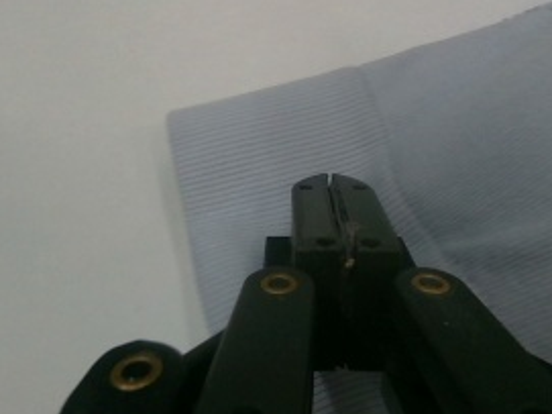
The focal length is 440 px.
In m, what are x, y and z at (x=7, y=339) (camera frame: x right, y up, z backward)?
(-0.072, -0.035, -0.120)

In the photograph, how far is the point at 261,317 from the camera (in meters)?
0.065

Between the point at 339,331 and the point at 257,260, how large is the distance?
0.094 ft

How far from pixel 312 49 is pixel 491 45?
62 mm

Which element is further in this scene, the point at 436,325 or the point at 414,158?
the point at 414,158

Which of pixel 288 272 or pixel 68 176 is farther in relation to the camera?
pixel 68 176

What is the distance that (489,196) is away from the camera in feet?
0.360

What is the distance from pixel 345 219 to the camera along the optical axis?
8.7cm

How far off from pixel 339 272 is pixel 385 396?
0.89 inches

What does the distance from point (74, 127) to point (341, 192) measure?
0.327ft

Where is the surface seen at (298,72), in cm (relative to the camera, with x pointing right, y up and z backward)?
(0.8, 4.7, -15.2)

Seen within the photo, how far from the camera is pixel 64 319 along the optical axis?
12.2 centimetres

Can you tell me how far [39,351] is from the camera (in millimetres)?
118

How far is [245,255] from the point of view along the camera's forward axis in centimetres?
10.3

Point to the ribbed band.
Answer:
[282,151]

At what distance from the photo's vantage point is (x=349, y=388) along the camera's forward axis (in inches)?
3.36

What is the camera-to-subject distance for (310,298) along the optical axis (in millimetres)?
69

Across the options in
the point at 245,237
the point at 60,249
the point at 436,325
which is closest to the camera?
the point at 436,325
